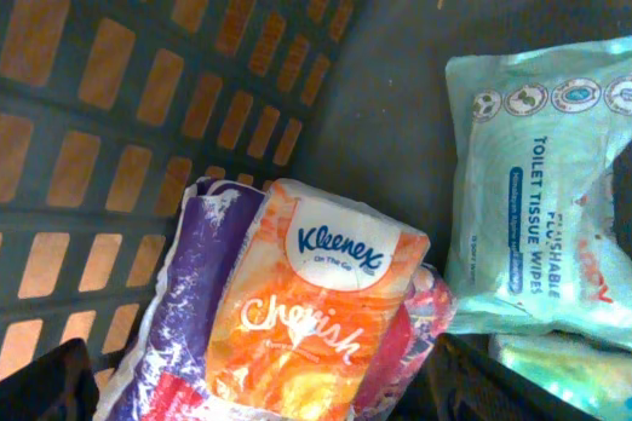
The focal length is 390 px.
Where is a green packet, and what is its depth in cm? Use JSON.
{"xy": [549, 104], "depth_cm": 14.6}
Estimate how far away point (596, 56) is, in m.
0.144
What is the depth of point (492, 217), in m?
0.160
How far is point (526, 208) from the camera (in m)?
0.148
